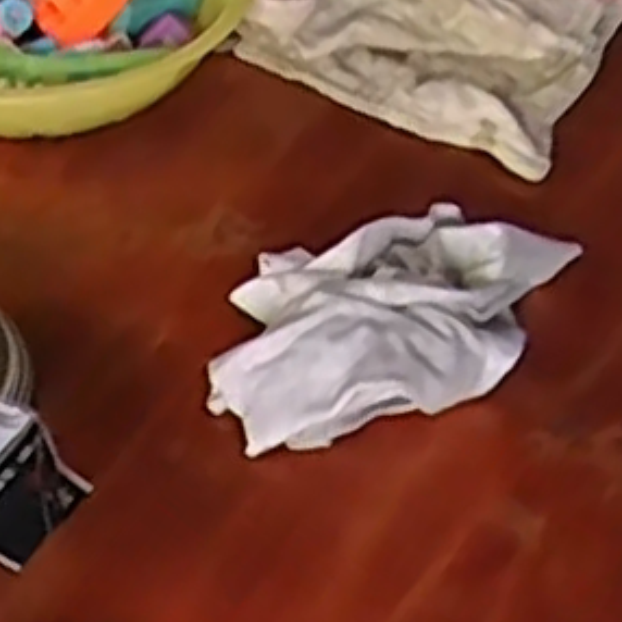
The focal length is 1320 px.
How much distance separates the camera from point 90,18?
76.8 cm

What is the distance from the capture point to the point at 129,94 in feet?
2.45

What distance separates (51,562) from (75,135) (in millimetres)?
290

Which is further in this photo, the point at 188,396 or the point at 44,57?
the point at 44,57

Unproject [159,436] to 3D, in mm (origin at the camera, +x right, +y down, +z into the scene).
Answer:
(-70, 58, 609)

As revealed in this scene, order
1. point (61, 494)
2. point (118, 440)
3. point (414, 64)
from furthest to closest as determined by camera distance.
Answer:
point (414, 64), point (118, 440), point (61, 494)

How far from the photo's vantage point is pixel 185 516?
574 millimetres

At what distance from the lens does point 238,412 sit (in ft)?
1.95

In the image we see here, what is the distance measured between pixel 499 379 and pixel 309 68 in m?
0.29

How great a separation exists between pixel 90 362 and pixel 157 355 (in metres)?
0.05

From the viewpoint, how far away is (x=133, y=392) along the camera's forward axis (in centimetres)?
63.2

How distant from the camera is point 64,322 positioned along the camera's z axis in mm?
675

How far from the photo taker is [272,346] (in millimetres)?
595

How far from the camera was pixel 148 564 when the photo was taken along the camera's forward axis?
553mm

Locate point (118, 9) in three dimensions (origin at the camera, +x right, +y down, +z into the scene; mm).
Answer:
(-112, -174, 774)

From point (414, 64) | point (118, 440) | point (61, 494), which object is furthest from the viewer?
point (414, 64)

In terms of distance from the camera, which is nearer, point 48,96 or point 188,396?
point 188,396

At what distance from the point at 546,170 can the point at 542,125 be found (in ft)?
0.13

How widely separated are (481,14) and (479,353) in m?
0.32

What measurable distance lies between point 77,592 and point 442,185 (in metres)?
0.36

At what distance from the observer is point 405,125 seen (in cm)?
79.3

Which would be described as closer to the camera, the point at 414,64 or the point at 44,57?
the point at 44,57

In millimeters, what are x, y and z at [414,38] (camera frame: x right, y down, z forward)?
(64, -170, 844)
